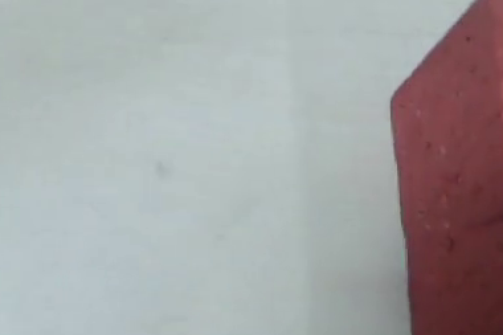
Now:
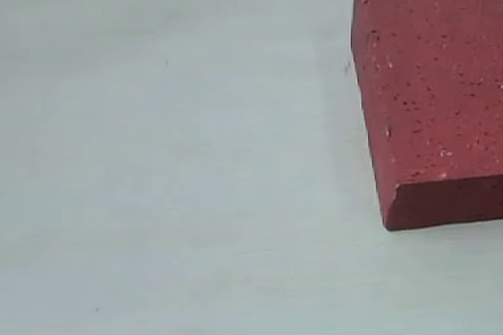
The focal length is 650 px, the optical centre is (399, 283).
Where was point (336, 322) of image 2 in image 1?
out of view
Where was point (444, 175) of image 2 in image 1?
out of view
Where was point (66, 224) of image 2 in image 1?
out of view
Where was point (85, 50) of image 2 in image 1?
out of view
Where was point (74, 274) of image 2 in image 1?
out of view
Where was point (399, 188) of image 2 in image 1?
out of view
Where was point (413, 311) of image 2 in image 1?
out of view
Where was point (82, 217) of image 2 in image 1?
out of view
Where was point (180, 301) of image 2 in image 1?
out of view
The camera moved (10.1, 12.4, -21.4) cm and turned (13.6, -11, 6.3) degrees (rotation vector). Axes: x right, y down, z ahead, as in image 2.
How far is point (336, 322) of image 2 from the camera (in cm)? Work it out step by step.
In image 1: out of view, so can't triangulate
Depth ≈ 31.1 cm
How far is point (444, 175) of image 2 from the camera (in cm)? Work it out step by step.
In image 1: out of view, so can't triangulate
Depth ≈ 29.1 cm
